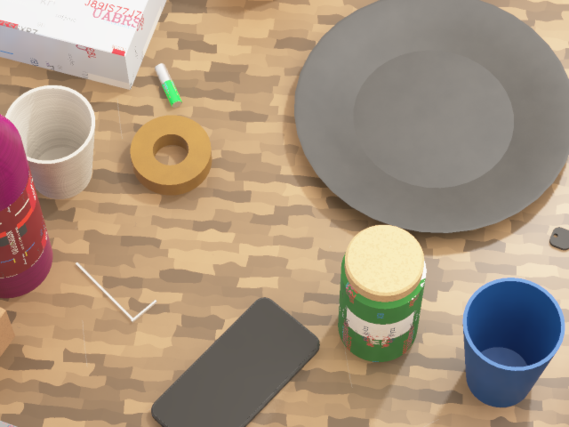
Relative to the camera, is the jar seen at x=380, y=293 nearer than the battery seen at x=168, y=85?
[1] Yes
[2] No
1

What depth does the camera see the plate seen at x=434, y=113 at?
[1] 0.51 m
[2] 1.54 m
[3] 0.88 m
[4] 0.29 m
2

What depth would a depth sensor at the camera report for the hex key seen at x=112, y=299?
[1] 2.69 m
[2] 4.99 m
[3] 1.45 m
[4] 0.78 m
3

Checking: how far is pixel x=22, y=34 from my camera right now?
[1] 0.34 m
[2] 1.52 m
[3] 0.16 m
[4] 0.72 m
2

From the camera, how far is pixel x=373, y=73?
[1] 1.56 m
[2] 0.77 m
1

Along the viewing direction, how far away is pixel x=465, y=209?
[1] 4.11 m
[2] 2.08 m
[3] 1.48 m
[4] 2.93 m
3

Pixel x=41, y=267 — depth?
[1] 0.81 m
[2] 1.44 m
[3] 0.45 m
[4] 2.57 m
2

Can you tell if pixel x=255, y=342 is more than 1 m away from the camera?
[1] No
[2] Yes
2

